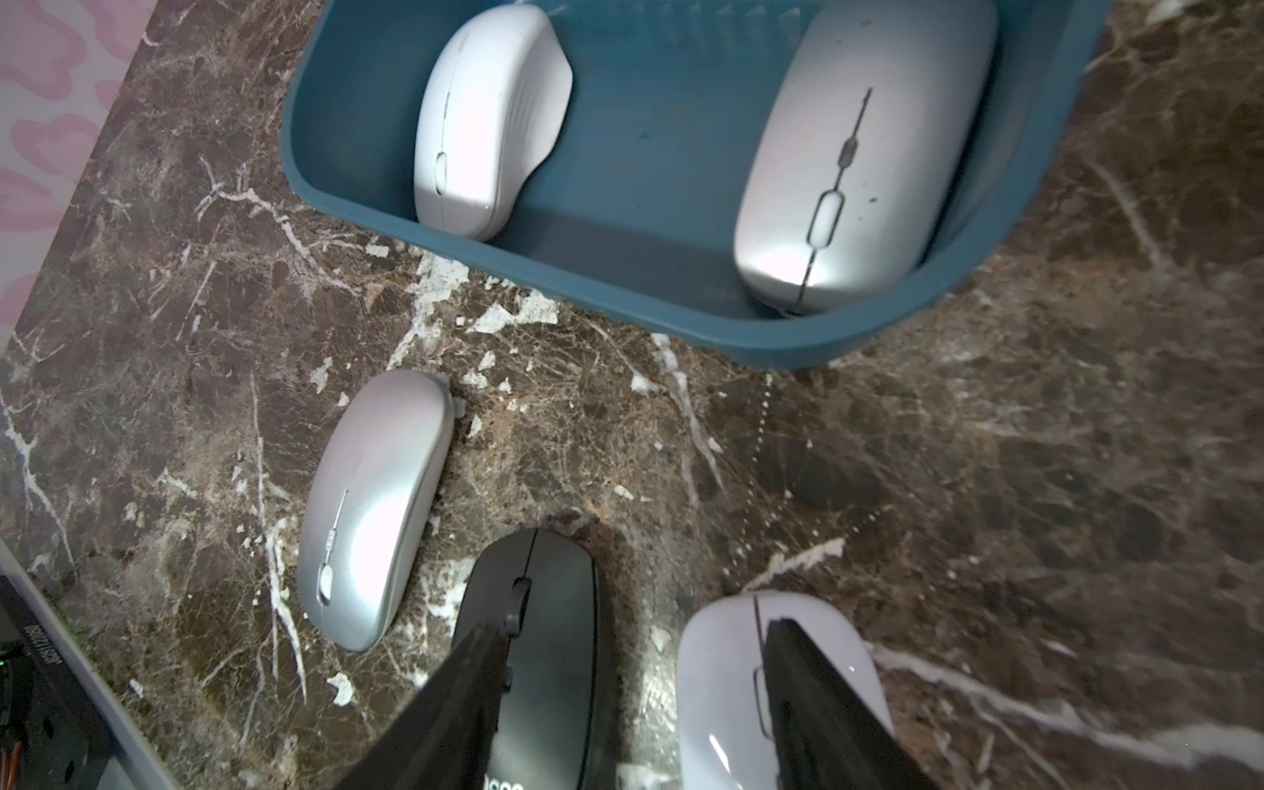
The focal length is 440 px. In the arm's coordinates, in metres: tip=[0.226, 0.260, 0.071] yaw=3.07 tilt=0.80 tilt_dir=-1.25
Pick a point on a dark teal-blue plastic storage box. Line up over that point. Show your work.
Dark teal-blue plastic storage box: at (616, 237)
Spot straight below the gripper: (695, 604)
Gap right in the image ≈ -0.028 m
Gap up in the image ≈ 0.132 m
Image right, in the arm's axes = (cos(yaw), sin(yaw)) = (cos(3.07), sin(3.07)) = (-0.997, 0.072)
Image up, in the arm's axes = (-sin(yaw), cos(yaw)) = (-0.072, -0.997)
Move = gap right · image right + gap up · image up = -0.028 · (-0.997, 0.072) + 0.132 · (-0.072, -0.997) = (0.018, -0.134) m
Goal = tip + move = (0.226, 0.260) + (0.018, -0.134) = (0.244, 0.126) m
Distance to move = √(0.018² + (-0.134)²) = 0.135 m
Already lined up (within 0.02 m)? 0.135 ≥ 0.02, so no
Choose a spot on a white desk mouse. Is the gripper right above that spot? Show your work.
White desk mouse: at (498, 89)
Spot straight below the gripper: (695, 604)
Gap right in the image ≈ -0.069 m
Gap up in the image ≈ 0.187 m
Image right, in the arm's axes = (cos(yaw), sin(yaw)) = (cos(3.07), sin(3.07)) = (-0.997, 0.072)
Image up, in the arm's axes = (-sin(yaw), cos(yaw)) = (-0.072, -0.997)
Move = gap right · image right + gap up · image up = -0.069 · (-0.997, 0.072) + 0.187 · (-0.072, -0.997) = (0.055, -0.191) m
Goal = tip + move = (0.226, 0.260) + (0.055, -0.191) = (0.281, 0.069) m
Distance to move = √(0.055² + (-0.191)²) = 0.199 m
Lined up (within 0.02 m)? 0.199 ≥ 0.02, so no
